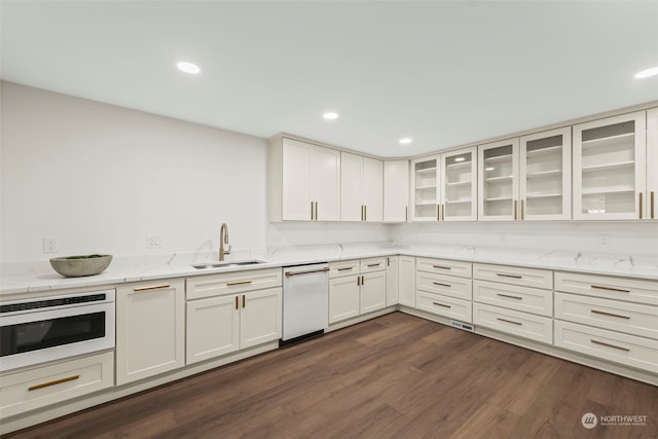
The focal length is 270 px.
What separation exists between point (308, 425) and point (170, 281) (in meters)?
1.51

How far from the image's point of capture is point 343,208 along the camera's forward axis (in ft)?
13.0

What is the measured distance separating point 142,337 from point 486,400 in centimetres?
267

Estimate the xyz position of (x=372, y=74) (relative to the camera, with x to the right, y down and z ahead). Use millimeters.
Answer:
(323, -1072, 2018)

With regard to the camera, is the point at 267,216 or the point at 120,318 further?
the point at 267,216

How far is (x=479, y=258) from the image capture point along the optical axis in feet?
10.6

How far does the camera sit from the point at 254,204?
341cm

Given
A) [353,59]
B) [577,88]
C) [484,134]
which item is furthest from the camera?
[484,134]

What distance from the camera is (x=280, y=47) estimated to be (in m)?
1.71

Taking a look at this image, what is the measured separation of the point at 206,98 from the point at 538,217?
371 centimetres

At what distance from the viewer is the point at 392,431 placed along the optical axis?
1.76m

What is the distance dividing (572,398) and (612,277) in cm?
111

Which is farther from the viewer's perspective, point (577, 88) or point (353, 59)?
point (577, 88)

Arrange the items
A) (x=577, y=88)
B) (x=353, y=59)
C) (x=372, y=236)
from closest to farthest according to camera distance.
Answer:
(x=353, y=59)
(x=577, y=88)
(x=372, y=236)

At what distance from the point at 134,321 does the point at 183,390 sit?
26.8 inches

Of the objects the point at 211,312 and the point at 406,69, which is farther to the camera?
the point at 211,312

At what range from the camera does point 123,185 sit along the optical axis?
255 cm

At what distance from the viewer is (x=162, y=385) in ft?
7.39

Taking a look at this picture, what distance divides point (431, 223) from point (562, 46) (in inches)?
120

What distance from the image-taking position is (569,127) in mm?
2908

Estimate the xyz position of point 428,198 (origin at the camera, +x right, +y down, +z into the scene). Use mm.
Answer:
(1611, -334, 4430)

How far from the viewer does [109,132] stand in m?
2.50

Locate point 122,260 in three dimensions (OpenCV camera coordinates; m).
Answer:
(-1.90, 0.38, 2.51)
